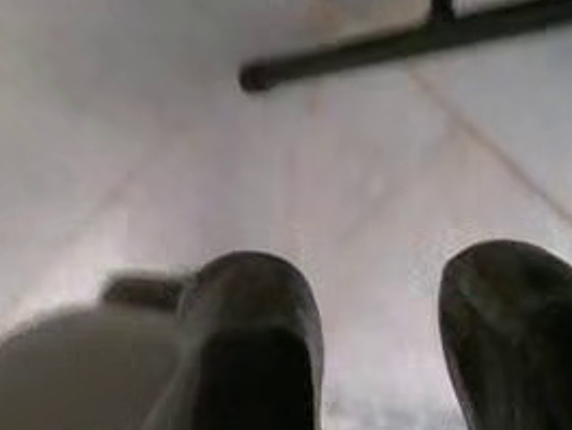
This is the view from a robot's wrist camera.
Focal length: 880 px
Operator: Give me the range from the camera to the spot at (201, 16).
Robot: 635 millimetres
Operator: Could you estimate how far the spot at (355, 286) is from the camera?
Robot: 642 millimetres
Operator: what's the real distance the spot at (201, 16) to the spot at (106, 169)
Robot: 130 millimetres
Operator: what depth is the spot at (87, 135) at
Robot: 629 millimetres
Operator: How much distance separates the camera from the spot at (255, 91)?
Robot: 637 millimetres
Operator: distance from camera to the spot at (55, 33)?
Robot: 628 millimetres
